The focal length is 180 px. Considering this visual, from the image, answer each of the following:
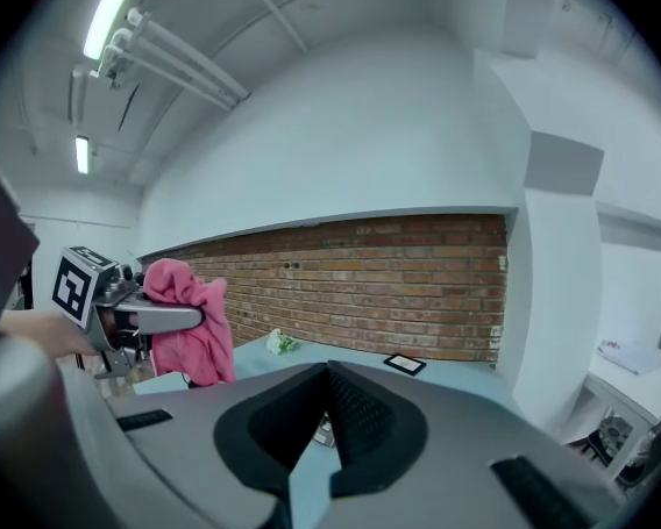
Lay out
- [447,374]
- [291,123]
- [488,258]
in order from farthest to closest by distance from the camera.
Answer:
[291,123]
[488,258]
[447,374]

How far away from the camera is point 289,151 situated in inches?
34.45

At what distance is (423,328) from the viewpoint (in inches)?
27.48

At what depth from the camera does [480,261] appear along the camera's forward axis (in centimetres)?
61.1

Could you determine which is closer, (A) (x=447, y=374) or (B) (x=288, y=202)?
(A) (x=447, y=374)

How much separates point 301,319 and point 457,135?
116.3 cm

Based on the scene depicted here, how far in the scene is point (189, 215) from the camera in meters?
1.355

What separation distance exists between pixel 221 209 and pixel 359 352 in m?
1.268

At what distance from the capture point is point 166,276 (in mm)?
151

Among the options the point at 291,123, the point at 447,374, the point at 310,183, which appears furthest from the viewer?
the point at 291,123

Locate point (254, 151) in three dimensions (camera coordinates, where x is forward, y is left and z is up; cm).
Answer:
(100.1, 49.9, 74.9)

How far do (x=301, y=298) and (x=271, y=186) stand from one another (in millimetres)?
648

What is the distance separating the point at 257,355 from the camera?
727 mm

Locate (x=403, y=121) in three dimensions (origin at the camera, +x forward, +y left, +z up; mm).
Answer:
(630, -321, 639)

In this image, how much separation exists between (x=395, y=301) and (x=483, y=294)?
1.281 feet

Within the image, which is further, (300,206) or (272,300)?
(272,300)

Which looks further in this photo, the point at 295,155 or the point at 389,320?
the point at 295,155

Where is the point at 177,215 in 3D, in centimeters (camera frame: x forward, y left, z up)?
(149.4, 162.4, 53.6)

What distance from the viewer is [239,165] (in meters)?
1.058

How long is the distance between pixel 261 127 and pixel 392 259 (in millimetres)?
1214

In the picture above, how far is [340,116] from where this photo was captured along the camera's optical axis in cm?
75.3

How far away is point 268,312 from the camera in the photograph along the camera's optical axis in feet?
3.477

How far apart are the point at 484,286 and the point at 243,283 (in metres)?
1.386
